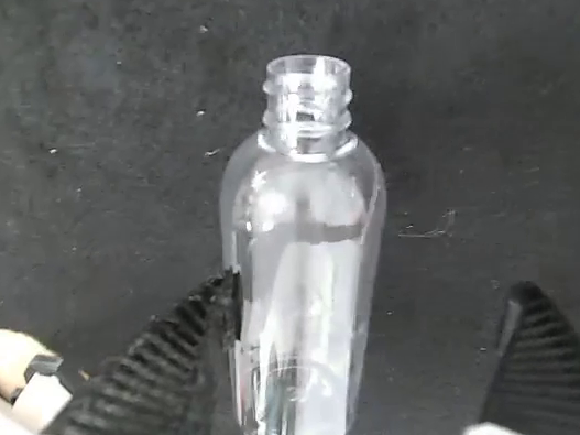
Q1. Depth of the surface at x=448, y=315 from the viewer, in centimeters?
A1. 16.7 cm

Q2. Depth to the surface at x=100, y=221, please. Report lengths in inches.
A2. 6.7 in

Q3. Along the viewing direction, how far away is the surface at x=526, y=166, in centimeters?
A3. 13.7 cm

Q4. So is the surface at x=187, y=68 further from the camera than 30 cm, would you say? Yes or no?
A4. no

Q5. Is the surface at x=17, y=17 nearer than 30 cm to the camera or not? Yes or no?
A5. yes

